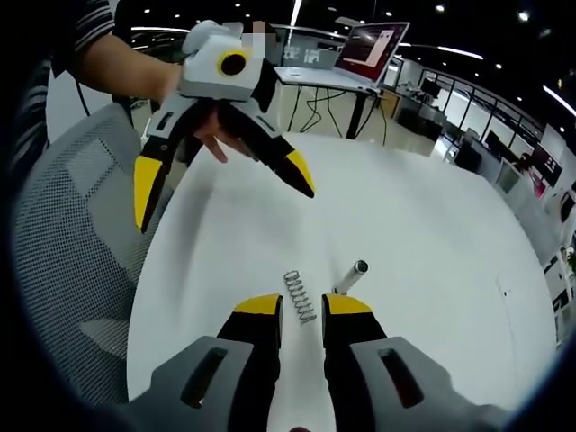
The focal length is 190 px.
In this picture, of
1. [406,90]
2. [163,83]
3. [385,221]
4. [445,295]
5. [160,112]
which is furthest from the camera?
[406,90]

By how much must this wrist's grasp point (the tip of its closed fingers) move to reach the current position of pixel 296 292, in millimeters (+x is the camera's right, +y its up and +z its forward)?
(-3, -14, 50)

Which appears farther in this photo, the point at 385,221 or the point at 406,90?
the point at 406,90

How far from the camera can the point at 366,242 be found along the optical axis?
0.23 meters

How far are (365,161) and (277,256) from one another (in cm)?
30.9

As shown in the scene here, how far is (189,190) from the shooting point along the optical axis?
0.853 ft

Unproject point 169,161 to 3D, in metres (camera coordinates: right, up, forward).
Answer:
(-0.090, 0.037, 0.111)

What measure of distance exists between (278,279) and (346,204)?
156mm

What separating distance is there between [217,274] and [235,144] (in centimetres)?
14.8

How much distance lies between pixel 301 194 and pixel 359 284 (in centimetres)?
15.3

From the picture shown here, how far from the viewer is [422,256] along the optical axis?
0.23 m

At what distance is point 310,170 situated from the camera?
334mm

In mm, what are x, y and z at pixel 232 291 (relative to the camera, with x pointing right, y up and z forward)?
(-61, -75, 167)

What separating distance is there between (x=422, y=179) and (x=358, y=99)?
0.42 m

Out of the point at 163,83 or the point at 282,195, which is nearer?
the point at 163,83

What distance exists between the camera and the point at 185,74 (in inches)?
4.20

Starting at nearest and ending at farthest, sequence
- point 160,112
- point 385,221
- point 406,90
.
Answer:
point 160,112 < point 385,221 < point 406,90

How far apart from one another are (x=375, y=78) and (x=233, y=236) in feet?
1.67

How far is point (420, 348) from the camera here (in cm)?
13.3

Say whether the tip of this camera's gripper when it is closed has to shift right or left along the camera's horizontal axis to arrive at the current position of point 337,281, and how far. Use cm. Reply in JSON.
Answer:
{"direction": "right", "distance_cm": 4.0}

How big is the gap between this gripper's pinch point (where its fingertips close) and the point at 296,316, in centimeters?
4.7

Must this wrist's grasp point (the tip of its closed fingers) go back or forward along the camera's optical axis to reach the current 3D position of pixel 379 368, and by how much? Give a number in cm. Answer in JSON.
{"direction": "back", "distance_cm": 8.6}

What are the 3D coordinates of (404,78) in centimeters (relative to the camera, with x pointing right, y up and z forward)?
(309.8, 386.0, 374.1)

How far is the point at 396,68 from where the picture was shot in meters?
3.74

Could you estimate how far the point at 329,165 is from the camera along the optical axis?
0.36m

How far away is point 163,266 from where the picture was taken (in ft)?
0.55

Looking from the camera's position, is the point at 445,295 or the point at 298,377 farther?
the point at 445,295
